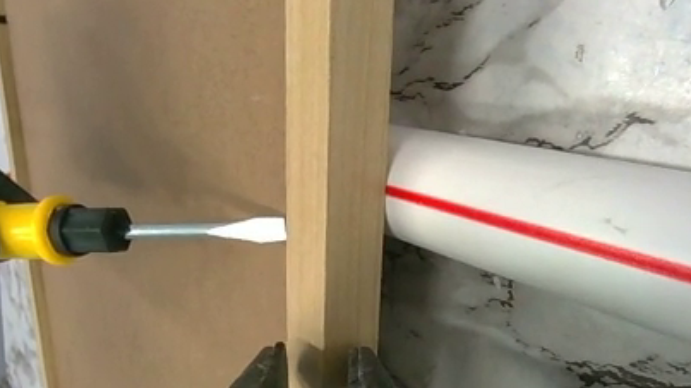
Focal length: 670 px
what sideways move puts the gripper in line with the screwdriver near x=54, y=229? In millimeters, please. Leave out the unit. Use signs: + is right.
-71
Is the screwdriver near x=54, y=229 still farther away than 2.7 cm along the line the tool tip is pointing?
Yes
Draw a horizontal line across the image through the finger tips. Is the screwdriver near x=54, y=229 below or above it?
Above
